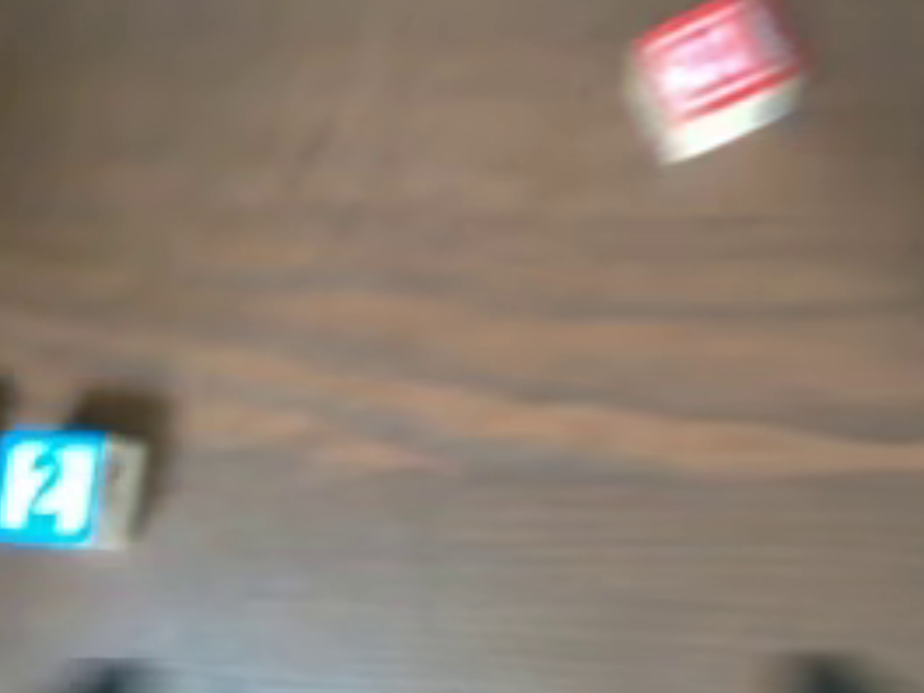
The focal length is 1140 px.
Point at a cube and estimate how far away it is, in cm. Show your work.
Location: (715, 75)
Opposite edges: (685, 14), (740, 135)
Span in the image = √((740 - 685)² + (135 - 14)²) = 133 px
Actual span ≈ 3.7 cm
Depth = focal length · actual span / span in the image = 1140 · 3.7 / 133 = 31.7 cm
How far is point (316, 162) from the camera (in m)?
0.351
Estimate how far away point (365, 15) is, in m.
0.360
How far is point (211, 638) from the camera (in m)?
0.324
